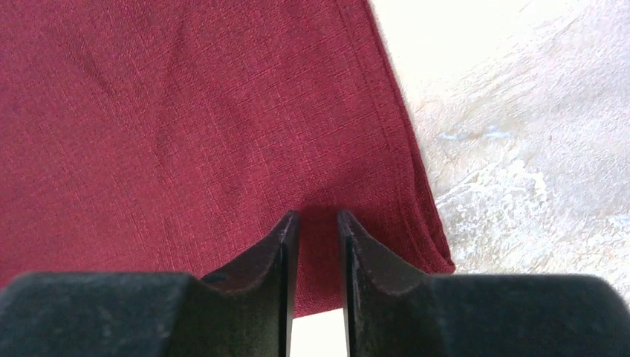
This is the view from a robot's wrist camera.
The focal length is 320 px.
Are my finger tips less than 1 inch off from the cloth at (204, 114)? Reply YES or NO. NO
